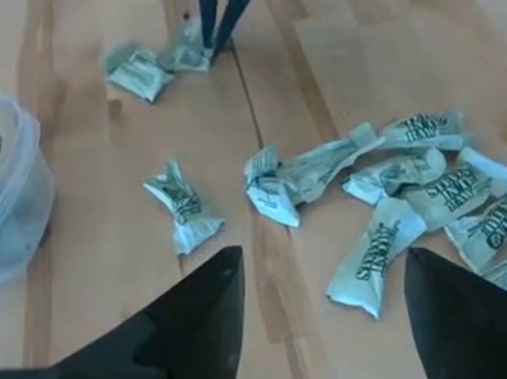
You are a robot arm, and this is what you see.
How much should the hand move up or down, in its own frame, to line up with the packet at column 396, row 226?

down: 4.5 cm

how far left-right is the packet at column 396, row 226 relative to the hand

right: 4.4 cm

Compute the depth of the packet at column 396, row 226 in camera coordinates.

~23.7 cm

